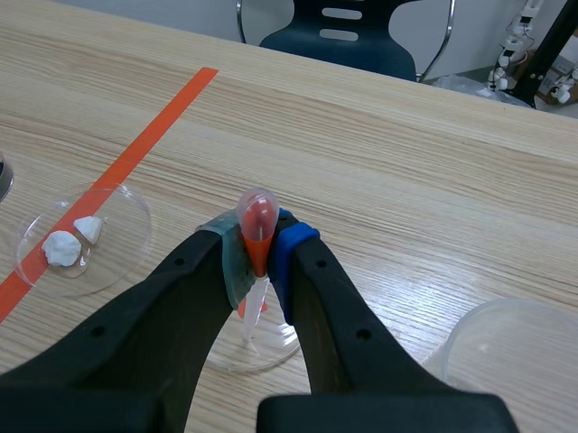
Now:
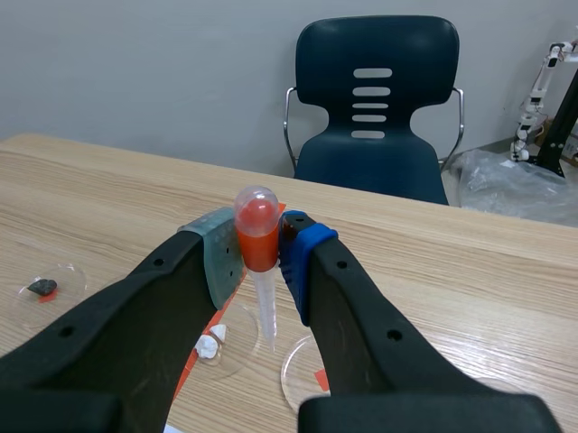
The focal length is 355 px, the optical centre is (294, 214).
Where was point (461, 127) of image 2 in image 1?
[448, 29]
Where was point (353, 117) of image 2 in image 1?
[323, 11]
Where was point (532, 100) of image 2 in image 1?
[521, 20]
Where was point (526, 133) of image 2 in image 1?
[508, 59]
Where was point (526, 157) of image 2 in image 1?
[504, 87]
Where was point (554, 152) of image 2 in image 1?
[531, 85]
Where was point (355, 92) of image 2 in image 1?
out of view
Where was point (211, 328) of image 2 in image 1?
[77, 222]
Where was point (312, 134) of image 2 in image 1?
[275, 29]
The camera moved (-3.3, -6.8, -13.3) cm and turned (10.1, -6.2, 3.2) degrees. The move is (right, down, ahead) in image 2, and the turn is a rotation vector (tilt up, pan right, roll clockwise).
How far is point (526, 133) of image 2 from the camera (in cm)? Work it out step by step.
In image 1: (508, 59)
Lens distortion: small
Without the rotation = (508, 59) rotated by (-10.1, 6.2, -3.2) degrees = (540, 108)
Disparity in y = 108 - 133 = -25 px
Pixels from centre = 108 - 214 = -106 px
Depth = (focal length * move down - pixels from centre * move ahead) / disparity = (355 * (-6.8) - (-106) * (-13.3)) / (-25) = (-2414 - 1409.8) / (-25) = -3823.8 / (-25) = 153.0 cm
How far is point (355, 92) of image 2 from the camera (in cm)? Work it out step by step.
In image 1: out of view, so can't triangulate
Depth by eye: about 106.7 cm
